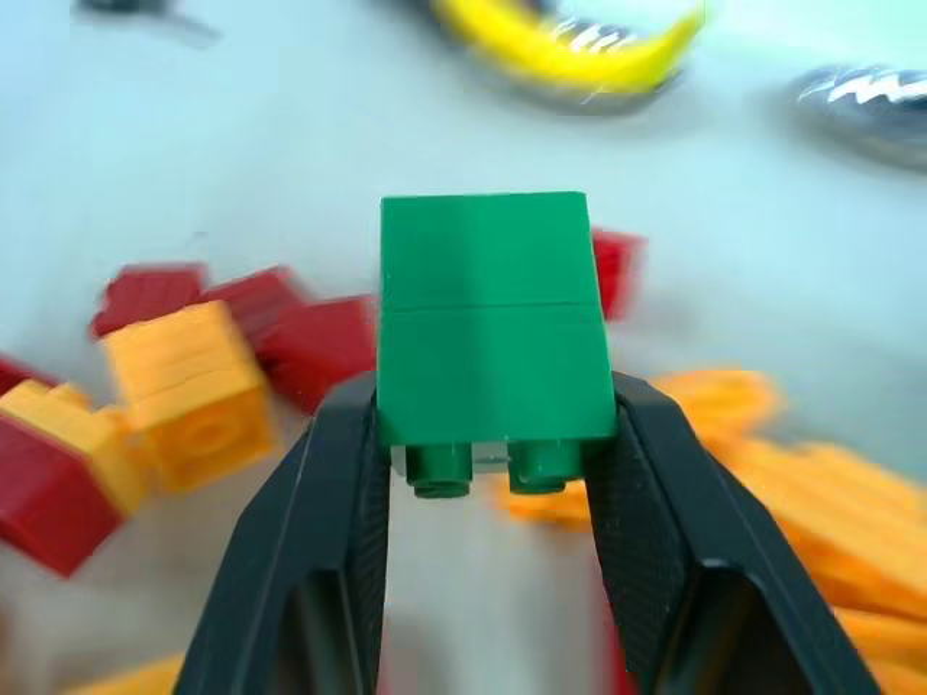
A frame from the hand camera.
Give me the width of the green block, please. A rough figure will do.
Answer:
3 cm
